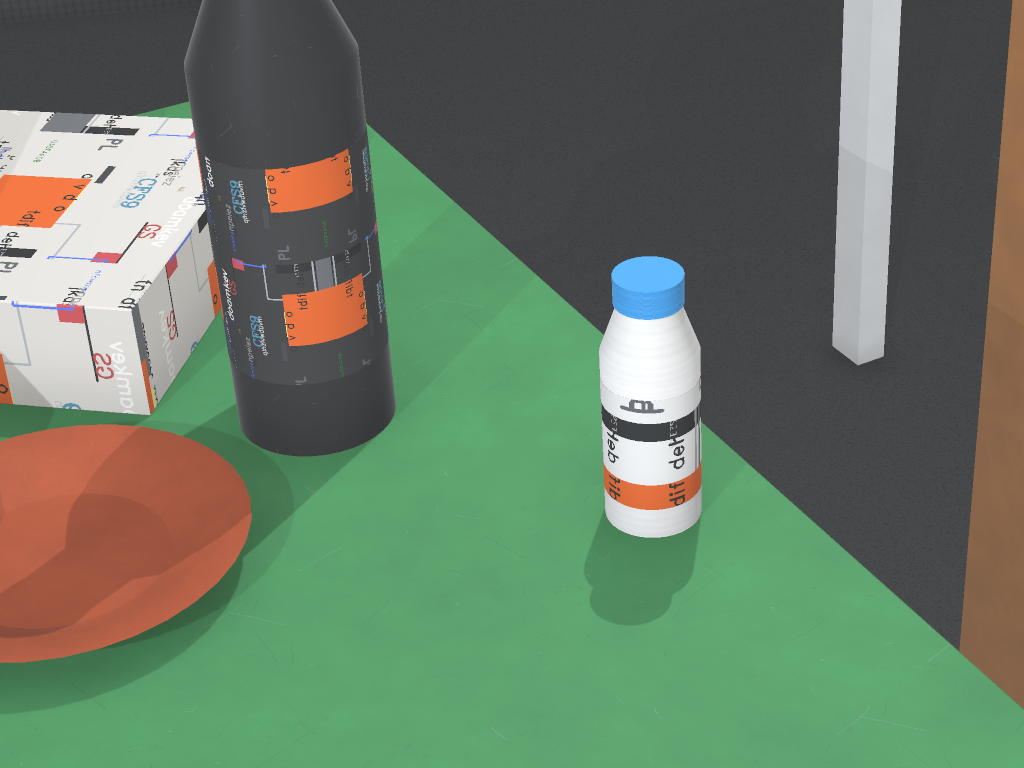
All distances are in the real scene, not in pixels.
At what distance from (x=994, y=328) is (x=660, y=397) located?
40.87 inches

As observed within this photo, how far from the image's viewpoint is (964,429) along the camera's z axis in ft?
8.215

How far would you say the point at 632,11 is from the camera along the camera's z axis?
3.683 meters

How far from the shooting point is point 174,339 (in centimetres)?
100.8

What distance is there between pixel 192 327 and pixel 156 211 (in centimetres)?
6.3

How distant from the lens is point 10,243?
101.5cm

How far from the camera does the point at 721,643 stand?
0.819 metres

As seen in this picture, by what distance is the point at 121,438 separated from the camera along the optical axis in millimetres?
941

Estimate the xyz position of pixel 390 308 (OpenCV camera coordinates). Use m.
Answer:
(-0.064, -0.040, 1.059)

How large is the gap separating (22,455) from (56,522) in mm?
47

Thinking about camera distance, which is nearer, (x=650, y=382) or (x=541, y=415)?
(x=650, y=382)

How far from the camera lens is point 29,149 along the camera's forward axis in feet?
3.630

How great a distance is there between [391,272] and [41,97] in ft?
8.428

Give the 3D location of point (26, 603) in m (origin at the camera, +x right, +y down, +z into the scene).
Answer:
(-0.206, 0.093, 0.859)

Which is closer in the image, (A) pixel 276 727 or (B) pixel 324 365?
(A) pixel 276 727

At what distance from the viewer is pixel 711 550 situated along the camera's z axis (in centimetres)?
87.1

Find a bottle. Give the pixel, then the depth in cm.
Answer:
(650, 402), 84.2 cm

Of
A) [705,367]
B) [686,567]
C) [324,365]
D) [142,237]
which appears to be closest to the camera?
[686,567]
